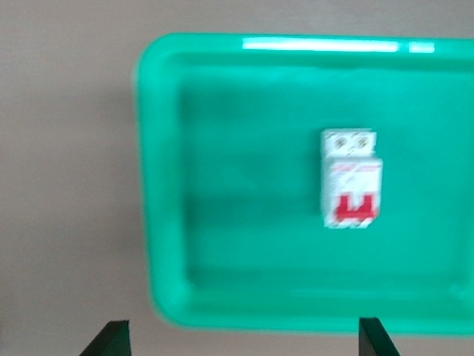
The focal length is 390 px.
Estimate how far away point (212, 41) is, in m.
0.30
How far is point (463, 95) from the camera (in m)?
0.33
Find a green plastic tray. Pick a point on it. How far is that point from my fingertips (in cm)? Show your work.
Where the fingertips would meet: pixel (244, 325), depth ≈ 16.4 cm
Green plastic tray: pixel (238, 107), depth ≈ 33.7 cm
Forward = object depth - fingertip depth = 33.7 - 16.4 = 17.3 cm
Right of the fingertips ≈ -1.7 cm
Down from the fingertips ≈ -12.6 cm
Straight-line distance = sqrt(forward^2 + right^2 + down^2) = sqrt(17.3^2 + (-1.7)^2 + (-12.6)^2) = 21.5 cm
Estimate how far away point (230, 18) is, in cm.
31.7
